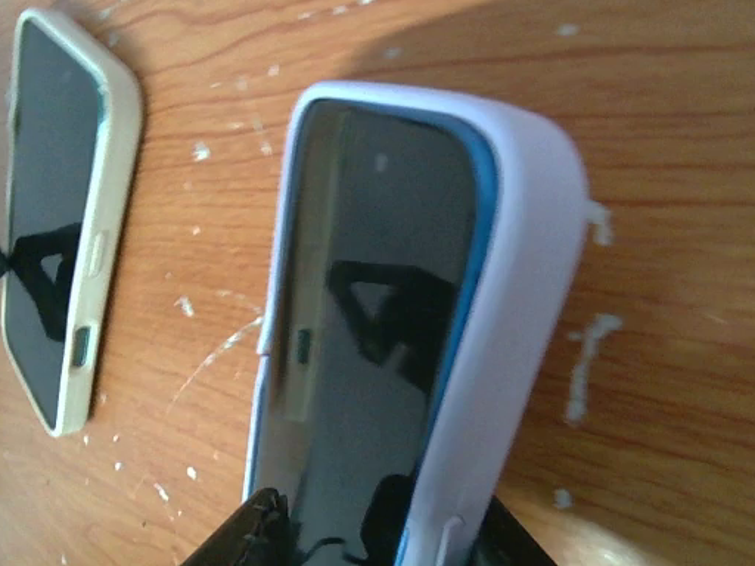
Q1. Would the part of the lilac phone case seen at (524, 289) be in the half of this photo touching the neighbouring image if the neighbour went on the left?
A1. no

Q2. Would lifting the cream-rimmed phone seen at (52, 201) straight up in the picture leave it on the right side of the image?
A2. no

